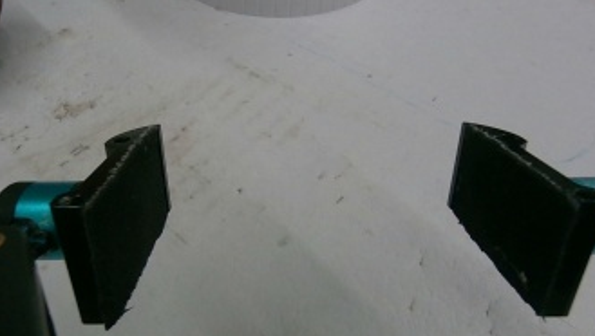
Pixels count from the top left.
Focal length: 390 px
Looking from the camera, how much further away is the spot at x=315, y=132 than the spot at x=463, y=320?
53mm.
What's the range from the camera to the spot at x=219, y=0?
262mm.
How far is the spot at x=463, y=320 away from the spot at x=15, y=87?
247mm.
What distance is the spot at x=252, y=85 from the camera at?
218mm.
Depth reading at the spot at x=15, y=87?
208mm.
